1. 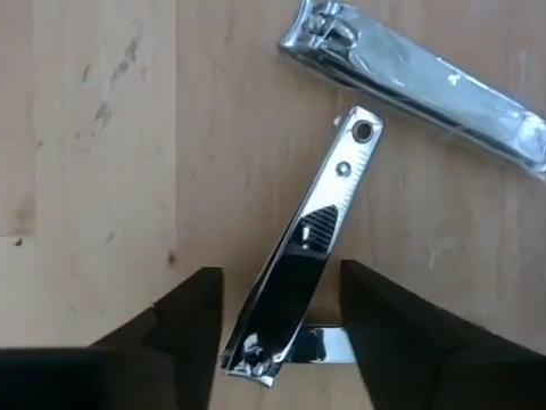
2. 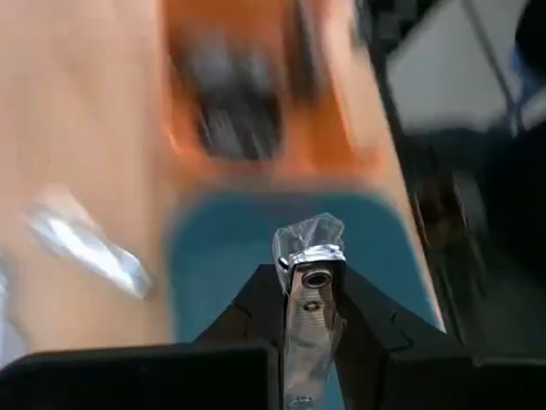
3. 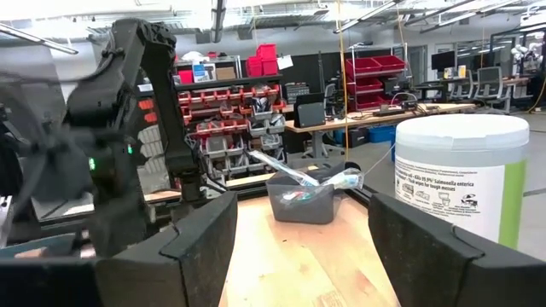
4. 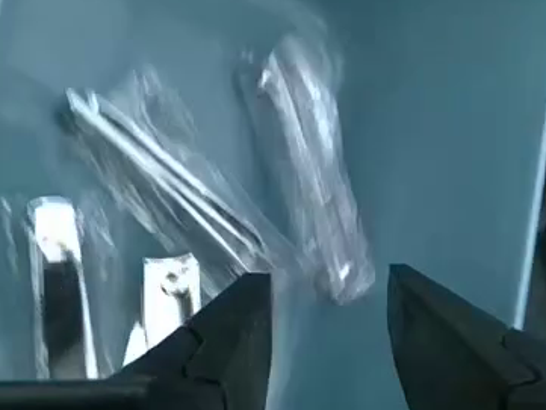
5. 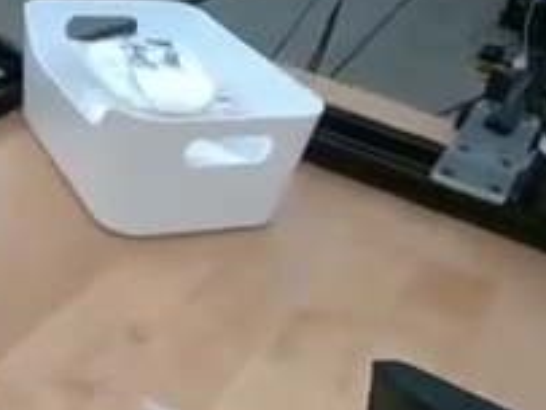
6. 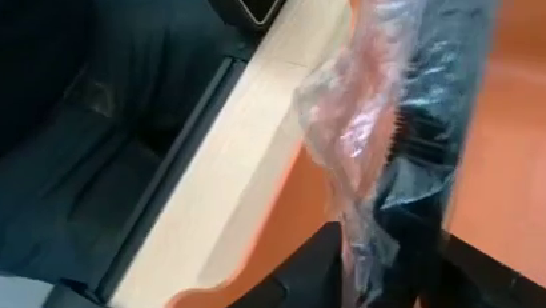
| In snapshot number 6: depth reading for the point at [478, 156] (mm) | 198 |
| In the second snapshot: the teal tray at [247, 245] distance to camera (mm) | 259 |
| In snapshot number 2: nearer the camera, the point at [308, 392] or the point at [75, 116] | point at [308, 392] |
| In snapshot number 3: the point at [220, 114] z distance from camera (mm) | 2282 |
